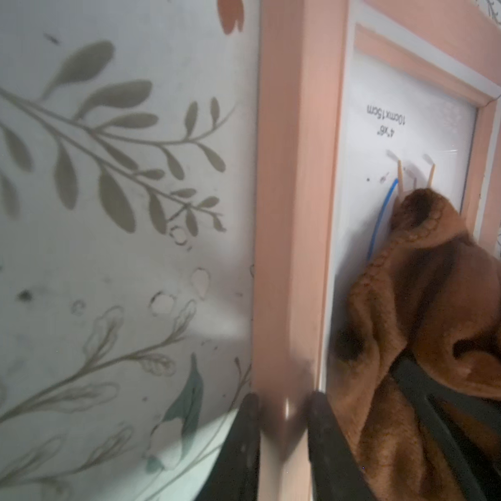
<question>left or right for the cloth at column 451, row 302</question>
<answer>right</answer>
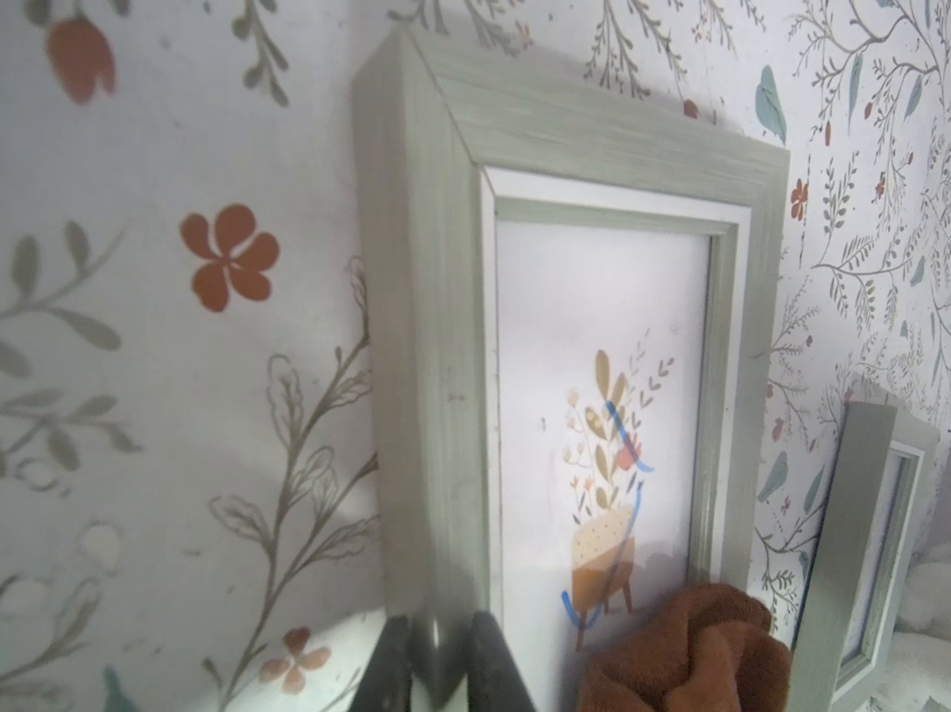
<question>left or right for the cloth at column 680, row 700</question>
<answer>right</answer>
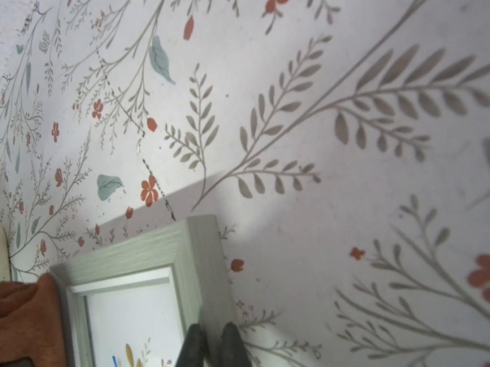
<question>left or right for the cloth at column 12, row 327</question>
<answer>left</answer>
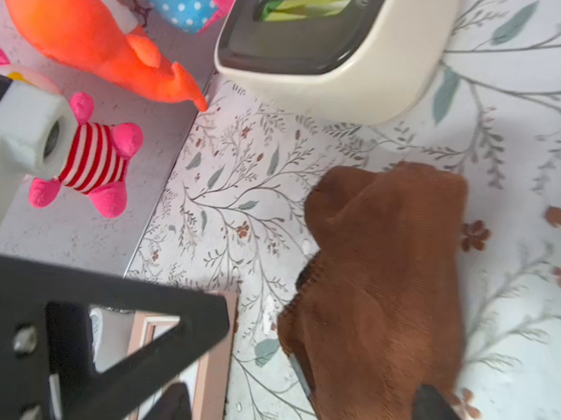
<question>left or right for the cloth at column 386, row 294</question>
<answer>right</answer>
